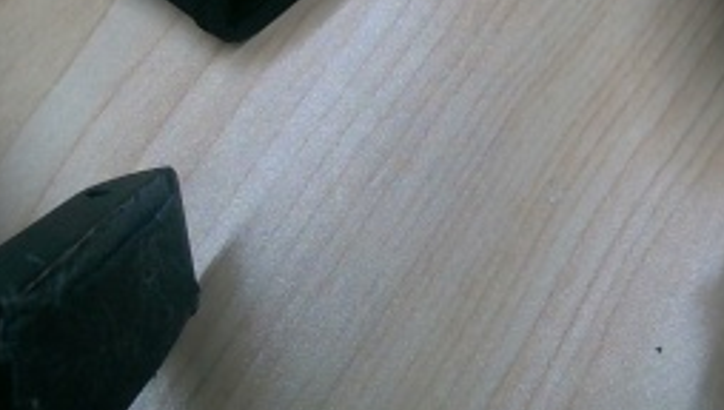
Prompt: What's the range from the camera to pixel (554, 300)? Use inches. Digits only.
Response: 3.7

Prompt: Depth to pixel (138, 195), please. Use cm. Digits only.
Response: 7.9

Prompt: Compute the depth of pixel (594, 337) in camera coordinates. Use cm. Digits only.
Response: 9.0

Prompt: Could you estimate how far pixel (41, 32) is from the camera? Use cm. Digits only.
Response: 12.5

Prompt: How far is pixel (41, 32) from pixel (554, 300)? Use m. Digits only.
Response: 0.106

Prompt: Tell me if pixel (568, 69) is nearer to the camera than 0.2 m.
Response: Yes.

